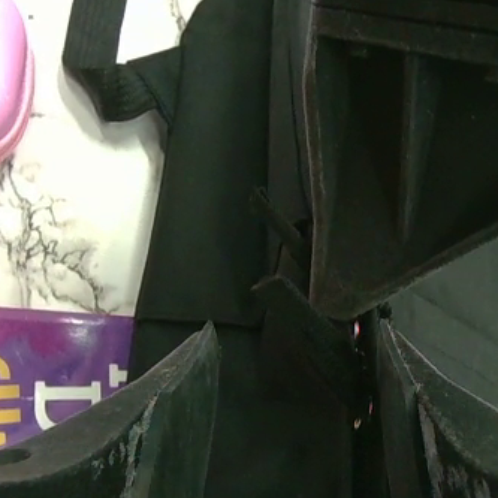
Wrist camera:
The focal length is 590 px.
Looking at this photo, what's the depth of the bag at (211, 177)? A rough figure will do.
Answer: 0.27 m
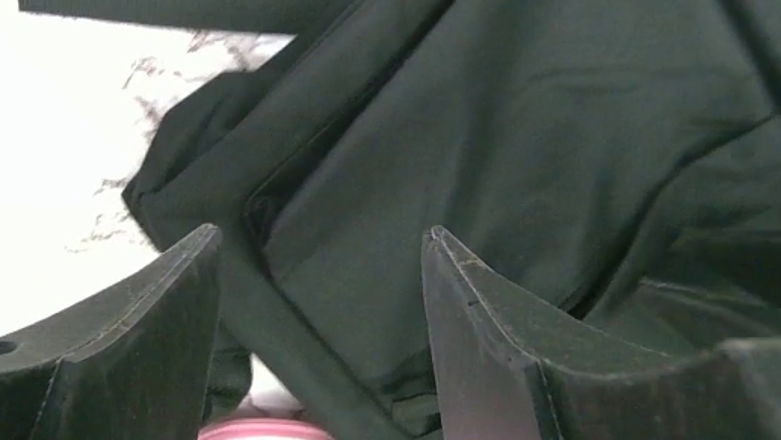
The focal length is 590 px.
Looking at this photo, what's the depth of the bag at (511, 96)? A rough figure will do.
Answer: 0.27 m
